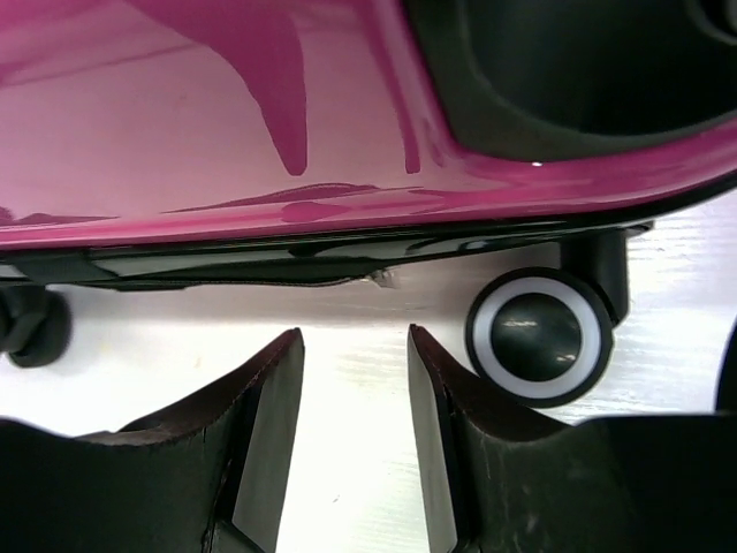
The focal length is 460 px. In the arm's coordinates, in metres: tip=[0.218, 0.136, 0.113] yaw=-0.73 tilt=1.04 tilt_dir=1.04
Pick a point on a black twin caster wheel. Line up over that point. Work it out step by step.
Black twin caster wheel: at (35, 313)
Going straight down, the gripper lands at: (419, 339)
Error right in the picture ≈ -0.235 m
Error up in the picture ≈ 0.019 m
Picture right, in the arm's axes = (cos(yaw), sin(yaw)) = (cos(-0.73), sin(-0.73)) = (0.745, -0.667)
Picture up, in the arm's axes = (-sin(yaw), cos(yaw)) = (0.667, 0.745)
Move = error right × picture right + error up × picture up = -0.235 × (0.745, -0.667) + 0.019 × (0.667, 0.745) = (-0.162, 0.171) m
Target = tip + move = (0.218, 0.136) + (-0.162, 0.171) = (0.056, 0.307) m
Length of the move = √((-0.162)² + 0.171²) = 0.236 m
Lined up to begin with (within 0.02 m)? 0.236 ≥ 0.02, so no
